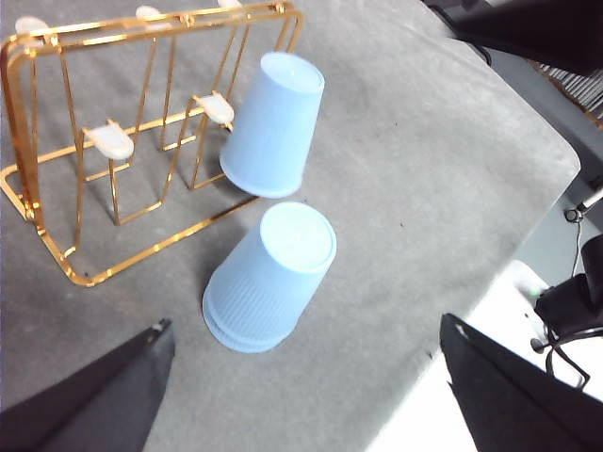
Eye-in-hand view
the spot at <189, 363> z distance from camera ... 34.3 cm
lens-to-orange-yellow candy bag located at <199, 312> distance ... not in frame
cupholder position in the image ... <38, 201>
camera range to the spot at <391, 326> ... 44.0 cm
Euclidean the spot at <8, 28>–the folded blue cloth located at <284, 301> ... no folded blue cloth visible
